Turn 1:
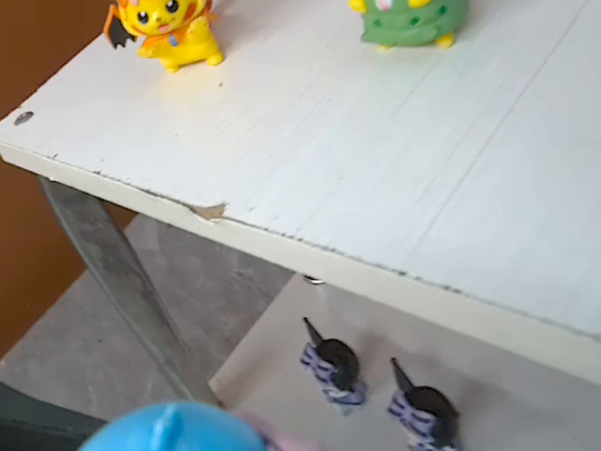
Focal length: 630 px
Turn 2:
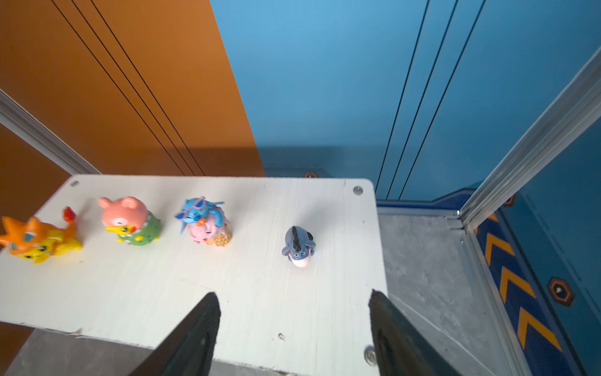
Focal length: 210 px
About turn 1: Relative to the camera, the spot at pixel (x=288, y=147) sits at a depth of nine inches.
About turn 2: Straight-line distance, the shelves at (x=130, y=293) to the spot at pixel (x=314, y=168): eighteen inches.
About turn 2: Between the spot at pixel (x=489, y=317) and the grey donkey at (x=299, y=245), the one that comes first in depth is the grey donkey at (x=299, y=245).
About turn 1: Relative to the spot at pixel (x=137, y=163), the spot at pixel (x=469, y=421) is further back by eight inches.
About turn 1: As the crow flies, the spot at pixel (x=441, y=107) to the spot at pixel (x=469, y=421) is eleven inches.
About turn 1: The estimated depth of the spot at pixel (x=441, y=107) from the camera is nine inches.
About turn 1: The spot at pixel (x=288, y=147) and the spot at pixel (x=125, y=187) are three inches apart.
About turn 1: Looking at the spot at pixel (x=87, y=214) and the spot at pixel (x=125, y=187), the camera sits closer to the spot at pixel (x=125, y=187).
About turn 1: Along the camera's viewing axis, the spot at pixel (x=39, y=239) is thirty-one inches out.
